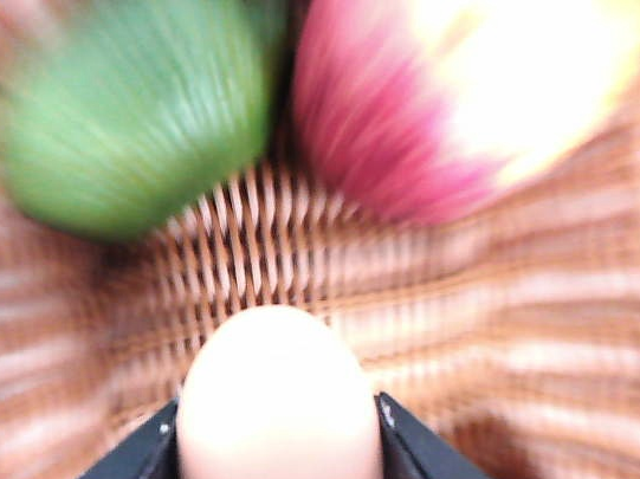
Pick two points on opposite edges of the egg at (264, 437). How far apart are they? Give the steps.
Actual size ≈ 4.0 cm
Endpoints: (178, 437), (379, 437)
Apparent size = 379 - 178 = 201 px
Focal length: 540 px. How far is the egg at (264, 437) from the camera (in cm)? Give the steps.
Distance = focal length · actual size / apparent size = 540 · 4.0 / 201 = 10.7 cm
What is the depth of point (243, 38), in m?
0.129
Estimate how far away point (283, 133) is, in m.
0.177
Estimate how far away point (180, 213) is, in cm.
15.1
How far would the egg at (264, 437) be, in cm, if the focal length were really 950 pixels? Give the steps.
Distance = focal length · actual size / apparent size = 950 · 4.0 / 201 = 18.9 cm
